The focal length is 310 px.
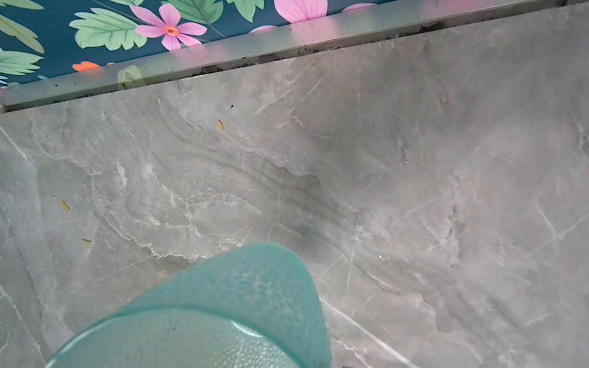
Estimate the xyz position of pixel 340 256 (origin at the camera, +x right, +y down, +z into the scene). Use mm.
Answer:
(35, 50, 221)

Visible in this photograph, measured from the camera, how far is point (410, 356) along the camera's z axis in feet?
0.635

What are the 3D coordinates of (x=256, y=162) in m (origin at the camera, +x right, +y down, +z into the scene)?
(-0.028, -0.016, 0.259)

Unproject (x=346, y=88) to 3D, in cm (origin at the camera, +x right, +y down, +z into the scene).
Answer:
(4.0, -6.6, 23.7)

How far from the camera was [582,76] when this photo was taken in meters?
0.177

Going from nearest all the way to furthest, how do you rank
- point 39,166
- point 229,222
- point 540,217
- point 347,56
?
1. point 540,217
2. point 347,56
3. point 229,222
4. point 39,166

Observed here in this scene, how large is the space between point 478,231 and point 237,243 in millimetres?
178

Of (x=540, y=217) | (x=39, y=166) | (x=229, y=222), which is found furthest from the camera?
(x=39, y=166)

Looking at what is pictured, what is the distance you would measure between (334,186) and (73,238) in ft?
0.884

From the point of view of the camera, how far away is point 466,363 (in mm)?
180

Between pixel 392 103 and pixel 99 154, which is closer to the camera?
pixel 392 103

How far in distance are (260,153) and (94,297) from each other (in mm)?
209

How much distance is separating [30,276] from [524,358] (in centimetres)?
44.4

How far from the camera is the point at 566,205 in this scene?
0.171 m

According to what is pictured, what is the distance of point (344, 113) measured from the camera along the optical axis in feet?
0.770

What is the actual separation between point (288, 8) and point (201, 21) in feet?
0.259

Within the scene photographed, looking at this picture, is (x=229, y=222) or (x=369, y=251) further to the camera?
(x=229, y=222)

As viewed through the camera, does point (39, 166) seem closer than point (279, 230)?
No

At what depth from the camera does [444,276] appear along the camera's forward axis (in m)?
0.192

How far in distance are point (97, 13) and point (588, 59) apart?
0.365 m

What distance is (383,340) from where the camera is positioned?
7.93 inches

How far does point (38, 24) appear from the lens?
0.313 m

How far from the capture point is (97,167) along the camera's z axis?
0.328 m
